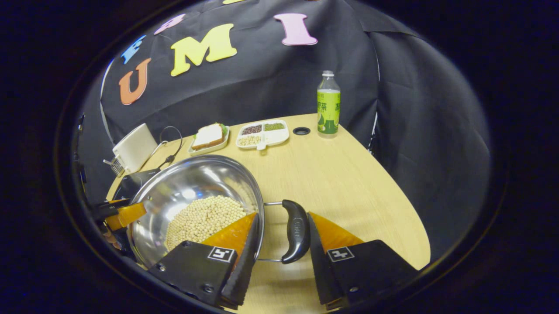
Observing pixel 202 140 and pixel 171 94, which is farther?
pixel 171 94

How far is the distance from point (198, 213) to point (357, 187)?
0.293 metres

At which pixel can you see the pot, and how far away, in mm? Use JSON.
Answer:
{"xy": [196, 196], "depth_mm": 230}

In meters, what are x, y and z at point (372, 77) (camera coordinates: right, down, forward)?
(0.505, -0.515, 0.515)

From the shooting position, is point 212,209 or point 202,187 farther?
point 202,187

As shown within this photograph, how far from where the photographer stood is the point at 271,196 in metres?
0.249

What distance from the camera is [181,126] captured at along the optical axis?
1.973 feet

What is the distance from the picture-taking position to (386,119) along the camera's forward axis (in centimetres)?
58.4

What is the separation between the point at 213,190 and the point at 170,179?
0.101 meters

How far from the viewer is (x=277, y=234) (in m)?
0.187

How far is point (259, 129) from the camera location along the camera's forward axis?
46.0cm

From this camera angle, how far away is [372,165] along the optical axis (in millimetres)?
271

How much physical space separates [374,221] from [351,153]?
199 mm

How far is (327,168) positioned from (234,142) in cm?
30.0

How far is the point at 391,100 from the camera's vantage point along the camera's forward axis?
1.583 feet

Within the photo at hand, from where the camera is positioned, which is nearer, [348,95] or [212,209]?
[212,209]

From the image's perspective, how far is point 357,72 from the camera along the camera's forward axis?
50.9 cm

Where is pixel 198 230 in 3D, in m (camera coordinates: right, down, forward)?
(-0.129, 0.127, 0.169)
